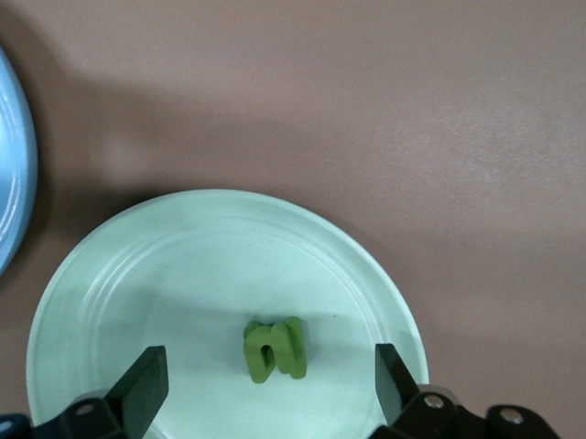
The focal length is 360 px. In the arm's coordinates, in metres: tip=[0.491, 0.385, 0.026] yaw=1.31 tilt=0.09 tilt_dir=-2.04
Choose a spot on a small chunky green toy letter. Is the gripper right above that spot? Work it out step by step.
Small chunky green toy letter: pixel (271, 345)
Going straight down, the gripper lands at: (274, 340)
Offset right in the picture ≈ -0.001 m
Offset up in the picture ≈ -0.002 m
Picture right, in the arm's axes = (cos(yaw), sin(yaw)) = (cos(1.31), sin(1.31)) = (0.258, 0.966)
Picture up, in the arm's axes = (-sin(yaw), cos(yaw)) = (-0.966, 0.258)
Move = offset right × picture right + offset up × picture up = -0.001 × (0.258, 0.966) + (-0.002) × (-0.966, 0.258) = (0.002, -0.001) m
Goal = tip + move = (0.491, 0.385) + (0.002, -0.001) = (0.493, 0.384) m
Distance to move = √(0.002² + (-0.001)²) = 0.002 m
Lined up (within 0.02 m)? 0.002 < 0.02, so yes
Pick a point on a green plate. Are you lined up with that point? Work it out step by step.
Green plate: pixel (192, 265)
Going straight down, the gripper lands at: (274, 340)
Offset right in the picture ≈ -0.044 m
Offset up in the picture ≈ 0.035 m
Picture right, in the arm's axes = (cos(yaw), sin(yaw)) = (cos(1.31), sin(1.31)) = (0.258, 0.966)
Picture up, in the arm's axes = (-sin(yaw), cos(yaw)) = (-0.966, 0.258)
Move = offset right × picture right + offset up × picture up = -0.044 × (0.258, 0.966) + 0.035 × (-0.966, 0.258) = (-0.045, -0.033) m
Goal = tip + move = (0.491, 0.385) + (-0.045, -0.033) = (0.446, 0.352) m
Distance to move = √((-0.045)² + (-0.033)²) = 0.056 m
Lined up (within 0.02 m)? 0.056 ≥ 0.02, so no
